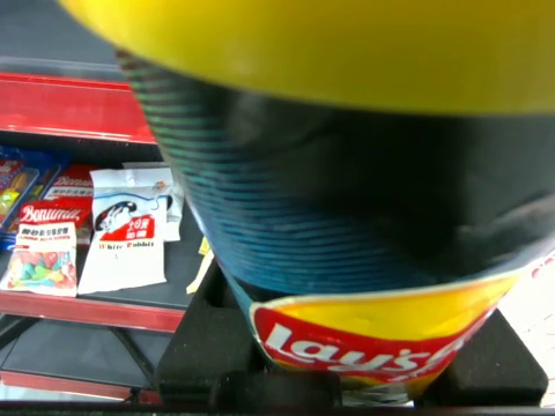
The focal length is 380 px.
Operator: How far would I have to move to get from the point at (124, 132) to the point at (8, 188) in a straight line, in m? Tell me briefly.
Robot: Close to 0.589m.
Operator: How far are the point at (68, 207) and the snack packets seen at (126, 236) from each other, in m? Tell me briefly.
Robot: Just about 0.125m.
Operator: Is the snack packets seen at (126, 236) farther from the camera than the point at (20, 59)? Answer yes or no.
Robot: Yes.
